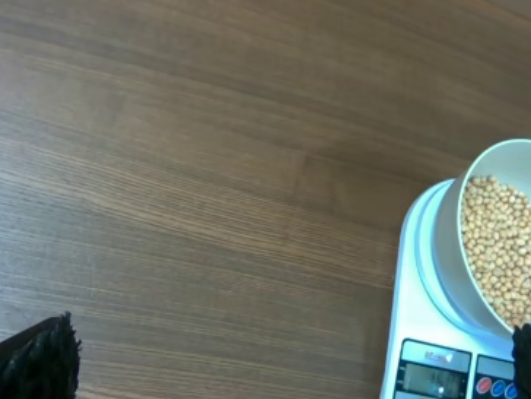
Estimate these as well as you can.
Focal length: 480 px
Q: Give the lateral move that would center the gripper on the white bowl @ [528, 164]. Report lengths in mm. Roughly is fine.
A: Right: 193 millimeters.
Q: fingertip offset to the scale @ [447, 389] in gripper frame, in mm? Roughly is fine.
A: Right: 115 millimeters; down: 253 millimeters; forward: 201 millimeters.
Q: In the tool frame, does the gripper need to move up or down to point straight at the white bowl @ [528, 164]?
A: Down.
